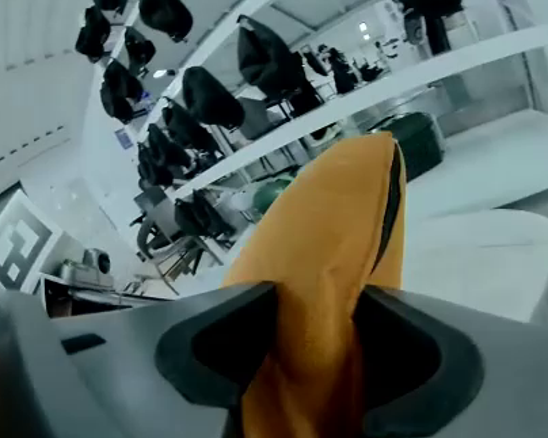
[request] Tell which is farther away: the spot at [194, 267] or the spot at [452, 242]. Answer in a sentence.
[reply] The spot at [194, 267], it's more distant.
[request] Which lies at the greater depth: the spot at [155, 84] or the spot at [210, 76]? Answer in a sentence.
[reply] The spot at [155, 84] lies farther out.
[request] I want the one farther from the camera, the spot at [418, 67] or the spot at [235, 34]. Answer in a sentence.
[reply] The spot at [235, 34] is farther.
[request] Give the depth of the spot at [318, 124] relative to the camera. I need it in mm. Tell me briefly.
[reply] Depth: 547 mm.
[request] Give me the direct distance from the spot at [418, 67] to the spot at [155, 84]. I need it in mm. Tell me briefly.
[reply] Approximately 1718 mm.
